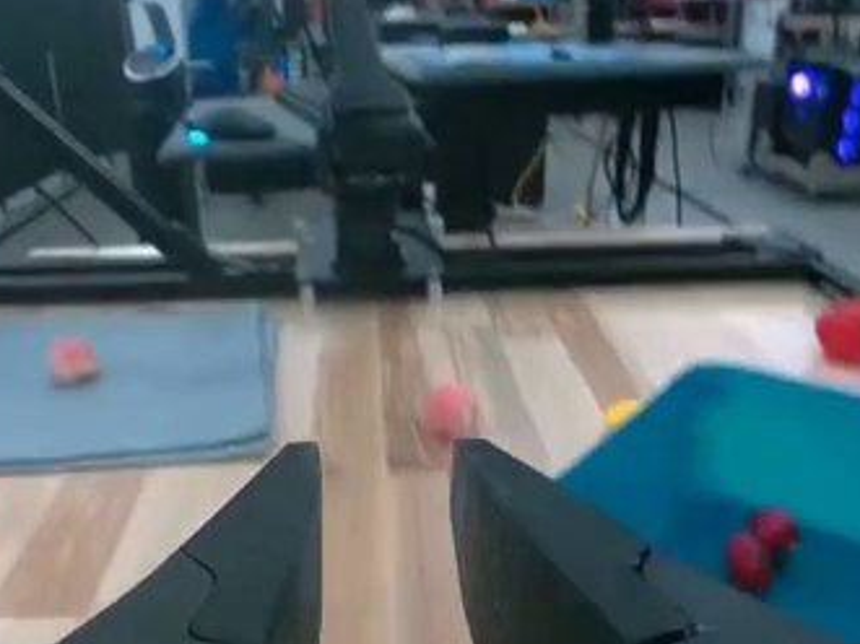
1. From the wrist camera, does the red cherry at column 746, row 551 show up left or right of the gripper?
Right.
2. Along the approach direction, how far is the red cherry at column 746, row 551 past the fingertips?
Roughly 7.7 inches.
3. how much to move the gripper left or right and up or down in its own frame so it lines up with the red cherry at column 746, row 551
Right: 6.7 inches; down: 6.0 inches.
